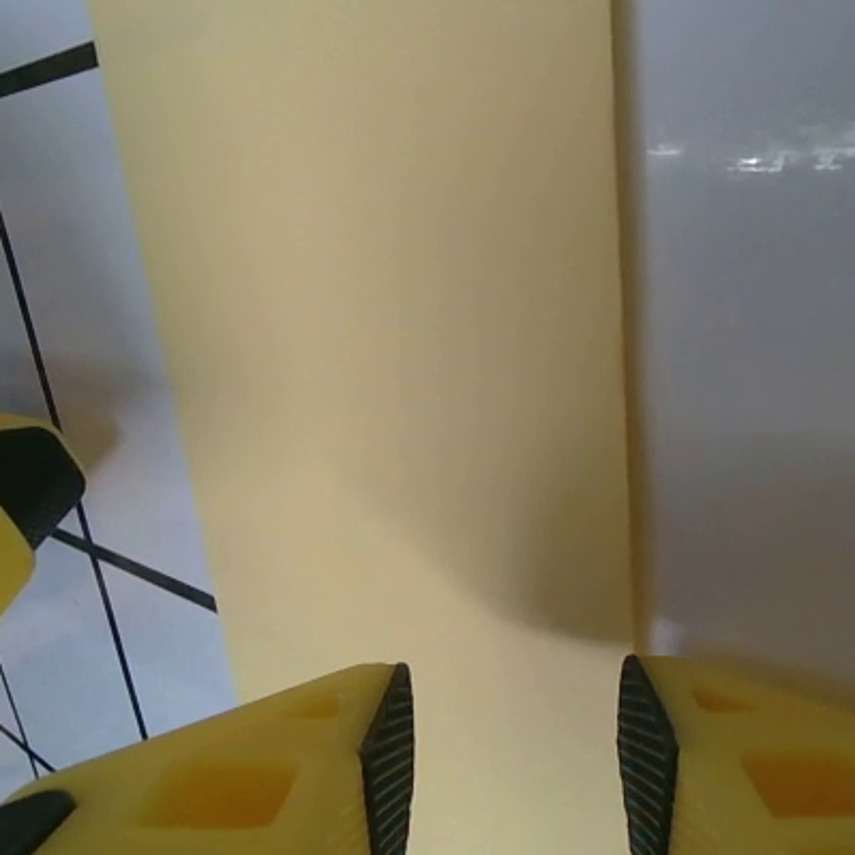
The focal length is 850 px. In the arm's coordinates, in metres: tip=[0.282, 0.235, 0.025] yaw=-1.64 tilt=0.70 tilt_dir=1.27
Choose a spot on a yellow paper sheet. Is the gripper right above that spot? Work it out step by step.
Yellow paper sheet: at (358, 76)
Going straight down, the gripper lands at: (588, 643)
Error right in the image ~ -0.031 m
Error up in the image ~ 0.066 m
Image right, in the arm's axes = (cos(yaw), sin(yaw)) = (cos(-1.64), sin(-1.64)) = (-0.069, -0.998)
Image up, in the arm's axes = (-sin(yaw), cos(yaw)) = (0.998, -0.069)
Move = error right * image right + error up * image up = -0.031 * (-0.069, -0.998) + 0.066 * (0.998, -0.069) = (0.068, 0.026) m
Goal = tip + move = (0.282, 0.235) + (0.068, 0.026) = (0.350, 0.261) m
Length of the move = sqrt(0.068**2 + 0.026**2) = 0.073 m
Lined up (within 0.02 m)? 0.073 >= 0.02, so no
